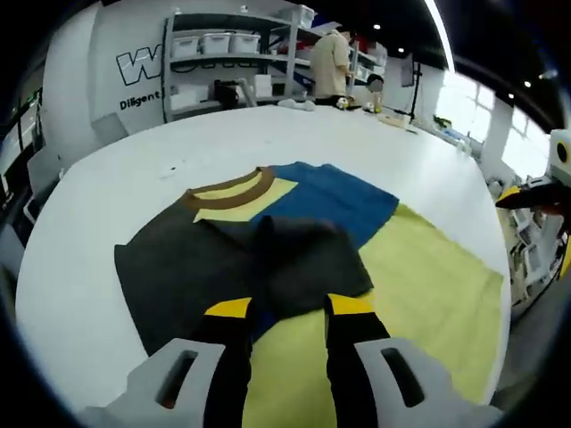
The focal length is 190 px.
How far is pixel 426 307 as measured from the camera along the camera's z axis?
0.129m

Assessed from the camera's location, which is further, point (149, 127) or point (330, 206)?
point (149, 127)

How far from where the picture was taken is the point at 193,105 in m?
1.456

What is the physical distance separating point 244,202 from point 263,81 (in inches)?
92.81

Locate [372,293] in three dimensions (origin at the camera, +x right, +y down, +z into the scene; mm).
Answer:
(73, 69, 145)

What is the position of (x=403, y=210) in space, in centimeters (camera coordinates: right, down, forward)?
(16.3, -0.5, 23.6)

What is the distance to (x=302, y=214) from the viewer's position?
0.220 m

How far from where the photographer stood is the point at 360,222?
216 millimetres

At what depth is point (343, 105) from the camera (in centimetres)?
113.2

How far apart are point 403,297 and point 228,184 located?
25.7 centimetres

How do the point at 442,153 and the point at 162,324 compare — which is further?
the point at 442,153

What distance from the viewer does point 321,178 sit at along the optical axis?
286 mm

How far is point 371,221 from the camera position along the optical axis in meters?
0.218

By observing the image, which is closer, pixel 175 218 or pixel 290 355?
pixel 290 355

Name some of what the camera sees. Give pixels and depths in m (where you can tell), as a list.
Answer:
- brown collar (227, 189): 0.249 m
- person (332, 64): 1.286 m
- dark grey sleeve (192, 267): 0.149 m
- desk stand white shelves (232, 59)

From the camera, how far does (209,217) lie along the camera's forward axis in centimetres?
20.3

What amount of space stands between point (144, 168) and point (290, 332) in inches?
15.98

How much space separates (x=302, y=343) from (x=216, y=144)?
0.438 meters
